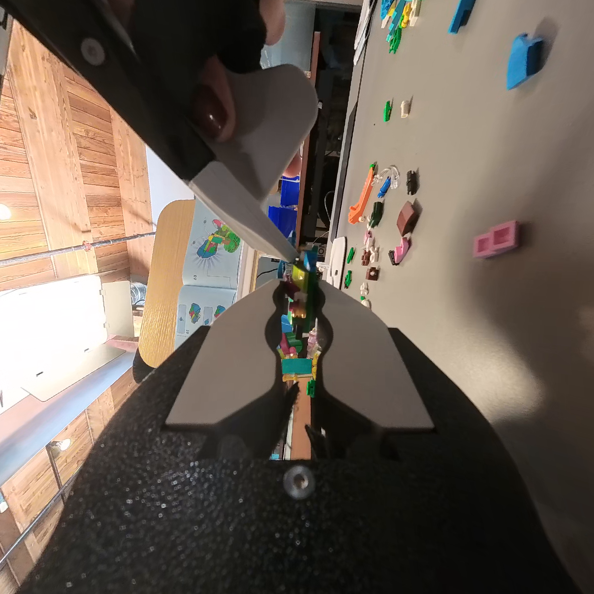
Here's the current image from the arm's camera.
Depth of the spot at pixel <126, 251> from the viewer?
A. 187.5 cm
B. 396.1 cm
B
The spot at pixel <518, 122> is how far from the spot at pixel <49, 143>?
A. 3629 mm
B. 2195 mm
A
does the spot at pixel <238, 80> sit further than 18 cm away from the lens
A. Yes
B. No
B
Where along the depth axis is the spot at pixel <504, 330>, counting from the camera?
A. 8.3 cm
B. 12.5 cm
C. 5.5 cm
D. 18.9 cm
A
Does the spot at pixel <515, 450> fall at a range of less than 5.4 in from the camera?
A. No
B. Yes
B
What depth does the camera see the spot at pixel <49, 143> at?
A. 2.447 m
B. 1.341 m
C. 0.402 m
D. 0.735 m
A
